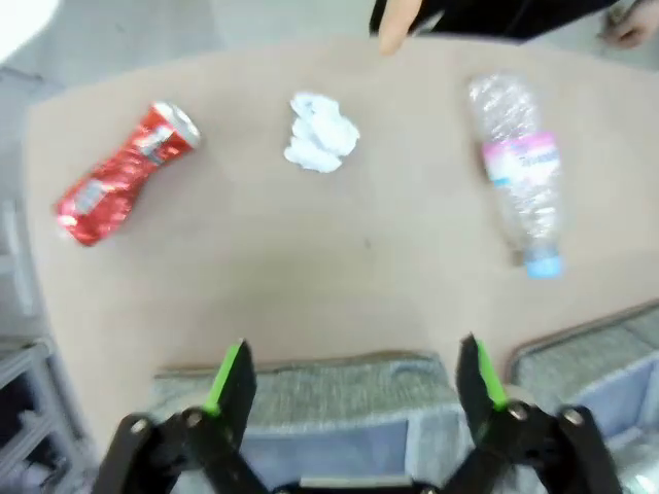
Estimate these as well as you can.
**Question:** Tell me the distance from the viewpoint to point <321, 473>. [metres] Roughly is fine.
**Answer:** 0.33 m

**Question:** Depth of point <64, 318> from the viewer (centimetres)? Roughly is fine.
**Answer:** 30 cm

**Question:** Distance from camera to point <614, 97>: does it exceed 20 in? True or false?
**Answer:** false

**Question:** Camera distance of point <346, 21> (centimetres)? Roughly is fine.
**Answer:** 107 cm

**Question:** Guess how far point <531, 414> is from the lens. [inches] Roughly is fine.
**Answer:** 4 in

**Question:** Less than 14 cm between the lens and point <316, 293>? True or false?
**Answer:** false

